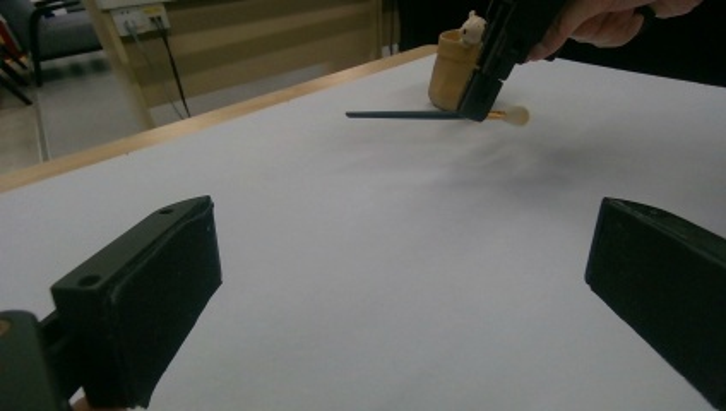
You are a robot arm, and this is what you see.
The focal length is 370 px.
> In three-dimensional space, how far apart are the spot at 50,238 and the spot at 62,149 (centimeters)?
220.7 cm
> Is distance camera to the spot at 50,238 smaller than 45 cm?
Yes
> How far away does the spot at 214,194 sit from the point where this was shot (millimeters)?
327 mm
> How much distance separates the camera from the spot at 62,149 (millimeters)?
1983 mm
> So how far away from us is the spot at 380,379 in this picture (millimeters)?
190 mm
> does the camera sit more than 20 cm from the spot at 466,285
Yes
